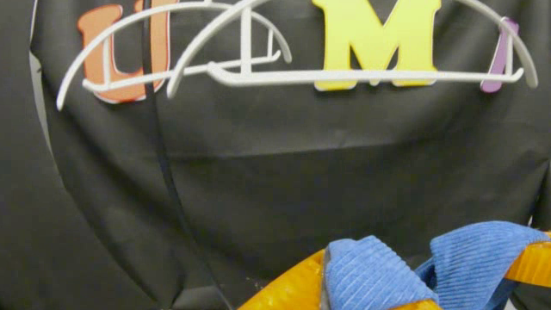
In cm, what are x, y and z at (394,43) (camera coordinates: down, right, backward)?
(-31.7, 28.6, -58.4)

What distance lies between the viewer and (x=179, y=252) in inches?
33.18

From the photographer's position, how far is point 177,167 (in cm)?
69.3

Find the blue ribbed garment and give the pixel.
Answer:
[377,275]

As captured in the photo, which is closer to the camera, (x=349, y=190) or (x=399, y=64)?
(x=399, y=64)

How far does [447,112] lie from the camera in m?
0.65

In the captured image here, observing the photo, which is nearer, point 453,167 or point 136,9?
point 136,9

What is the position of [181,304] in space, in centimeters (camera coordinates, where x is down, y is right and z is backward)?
(67.9, -42.2, -91.8)

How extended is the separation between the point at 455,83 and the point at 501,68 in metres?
0.17

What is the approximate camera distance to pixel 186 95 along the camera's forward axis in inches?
24.63

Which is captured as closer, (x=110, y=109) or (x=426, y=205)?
(x=110, y=109)

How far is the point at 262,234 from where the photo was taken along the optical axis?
792mm

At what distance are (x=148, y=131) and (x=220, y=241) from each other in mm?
418

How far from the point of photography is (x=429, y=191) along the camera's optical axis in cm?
72.5

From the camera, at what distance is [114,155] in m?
0.66

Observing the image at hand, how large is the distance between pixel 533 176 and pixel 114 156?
1.29m

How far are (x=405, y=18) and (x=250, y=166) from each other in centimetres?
58.5

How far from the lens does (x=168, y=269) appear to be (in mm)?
870
